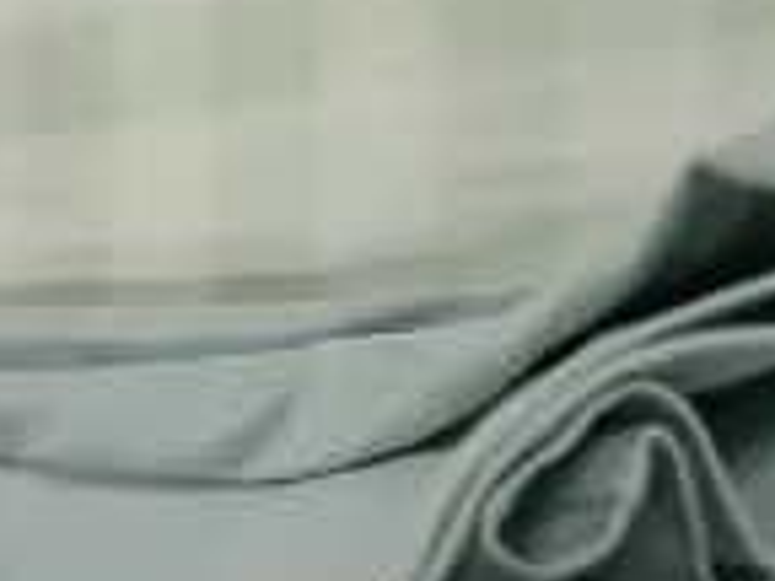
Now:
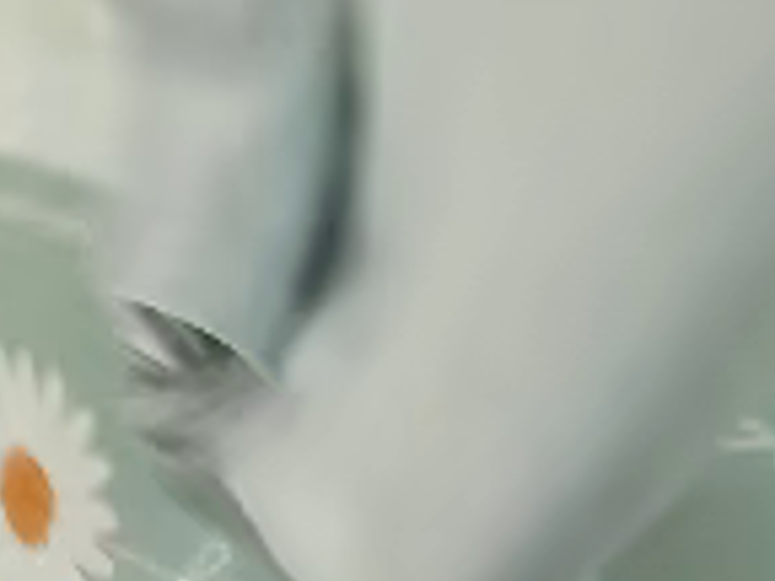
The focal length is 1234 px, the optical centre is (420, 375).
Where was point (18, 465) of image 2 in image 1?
out of view
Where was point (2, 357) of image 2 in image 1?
out of view
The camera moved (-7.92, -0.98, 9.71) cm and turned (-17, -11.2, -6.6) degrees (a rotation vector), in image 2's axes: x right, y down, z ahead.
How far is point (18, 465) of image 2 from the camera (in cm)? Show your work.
Match in image 1: out of view, so can't triangulate
Estimated depth ≈ 51.3 cm
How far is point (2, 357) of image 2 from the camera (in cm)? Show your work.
Match in image 1: out of view, so can't triangulate
Estimated depth ≈ 50.6 cm
